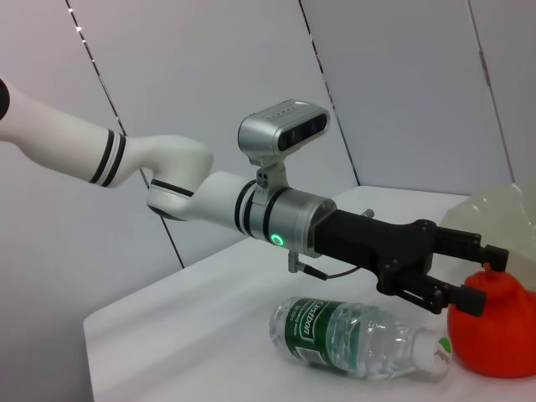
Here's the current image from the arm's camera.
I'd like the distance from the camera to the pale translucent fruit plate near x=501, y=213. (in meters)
0.599
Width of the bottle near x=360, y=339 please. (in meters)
0.057
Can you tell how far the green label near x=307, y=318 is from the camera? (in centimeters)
46.8
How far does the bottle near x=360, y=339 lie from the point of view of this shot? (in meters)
0.424
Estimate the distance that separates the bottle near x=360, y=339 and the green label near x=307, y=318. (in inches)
2.4
